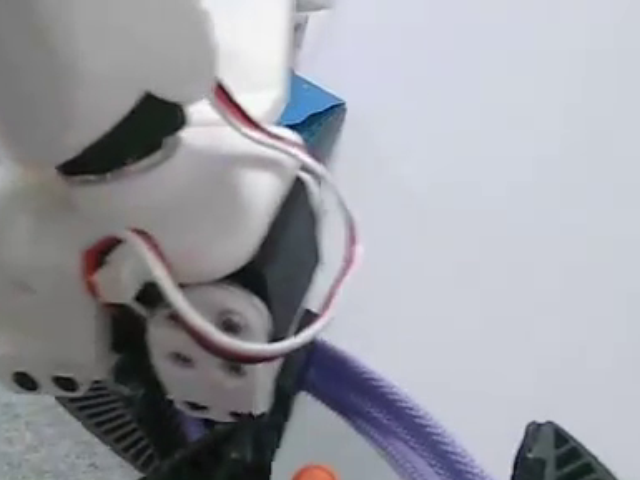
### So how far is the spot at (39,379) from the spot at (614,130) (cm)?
41.6 cm.

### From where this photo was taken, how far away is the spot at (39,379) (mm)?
154 mm.

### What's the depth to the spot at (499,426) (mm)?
514 mm.

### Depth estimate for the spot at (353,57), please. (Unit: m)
0.612 m.

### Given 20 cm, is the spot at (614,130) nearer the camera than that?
No.

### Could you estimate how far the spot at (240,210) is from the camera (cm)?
13.6 cm.

